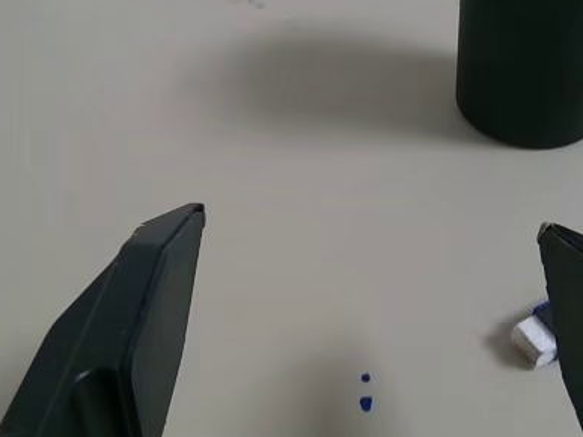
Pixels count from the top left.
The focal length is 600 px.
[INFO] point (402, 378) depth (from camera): 16.1 centimeters
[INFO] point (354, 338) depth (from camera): 17.1 centimeters
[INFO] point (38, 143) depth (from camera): 24.9 centimeters
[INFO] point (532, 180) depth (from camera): 20.7 centimeters
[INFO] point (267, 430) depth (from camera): 15.5 centimeters
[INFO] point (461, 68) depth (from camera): 23.6 centimeters
